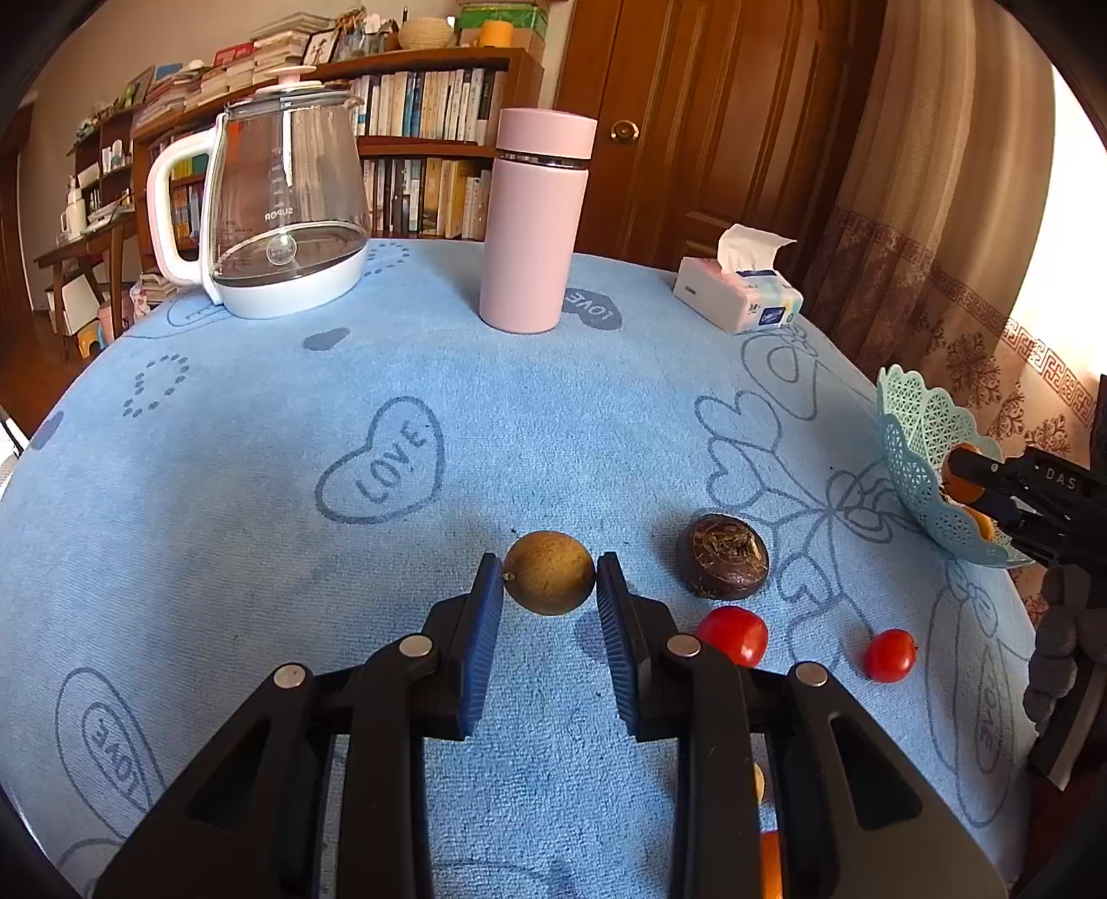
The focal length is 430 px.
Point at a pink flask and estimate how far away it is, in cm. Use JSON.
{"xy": [540, 170], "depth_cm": 22.1}
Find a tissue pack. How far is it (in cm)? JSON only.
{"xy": [744, 301], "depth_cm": 35.3}
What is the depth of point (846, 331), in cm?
75.8
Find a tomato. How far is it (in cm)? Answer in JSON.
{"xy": [728, 628], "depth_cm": 13.6}
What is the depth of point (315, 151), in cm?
23.0
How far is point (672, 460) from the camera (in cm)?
22.8
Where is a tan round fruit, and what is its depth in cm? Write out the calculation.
Location: (547, 569)
Edge pixels: (549, 531), (549, 615)
Apparent size = 615 - 531 = 84 px
Physical size ~ 2.5 cm
Distance = focal length * physical size / apparent size = 430 * 2.5 / 84 = 12.8 cm
